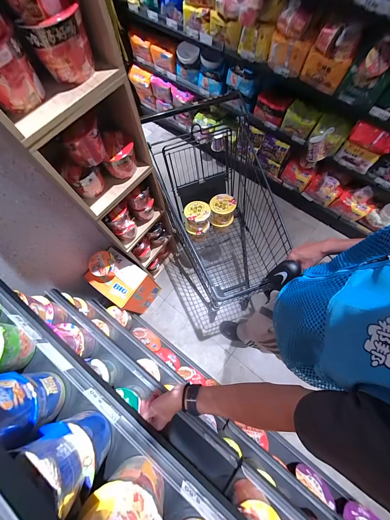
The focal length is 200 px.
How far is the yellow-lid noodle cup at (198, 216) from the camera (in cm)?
106.0
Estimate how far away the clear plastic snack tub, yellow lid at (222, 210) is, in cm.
107.0
